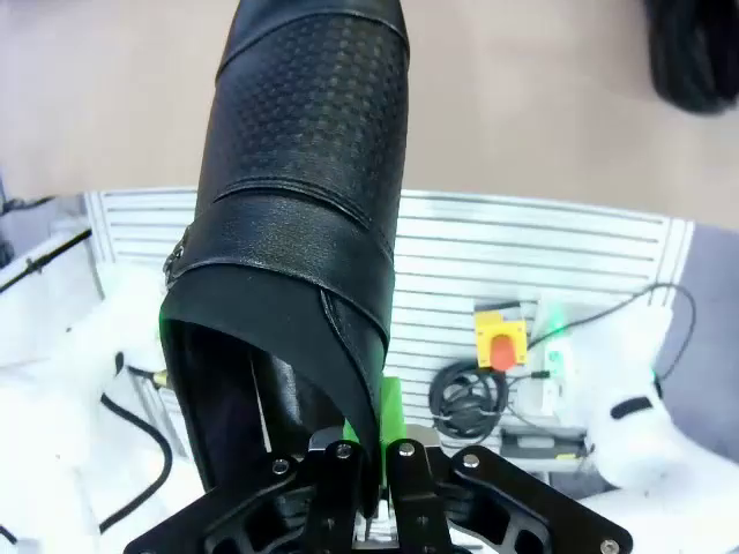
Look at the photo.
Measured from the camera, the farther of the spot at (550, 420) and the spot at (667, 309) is the spot at (550, 420).
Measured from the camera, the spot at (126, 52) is fifteen inches away.
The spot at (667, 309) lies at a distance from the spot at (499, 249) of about twelve inches.
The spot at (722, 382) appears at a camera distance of fifty-six inches.
